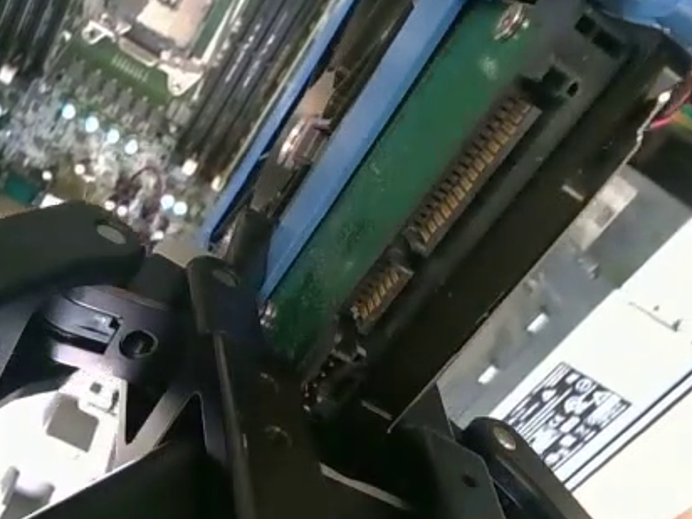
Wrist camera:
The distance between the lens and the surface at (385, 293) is 106mm.
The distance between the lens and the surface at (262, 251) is 139mm.
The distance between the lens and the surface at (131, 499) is 72mm.
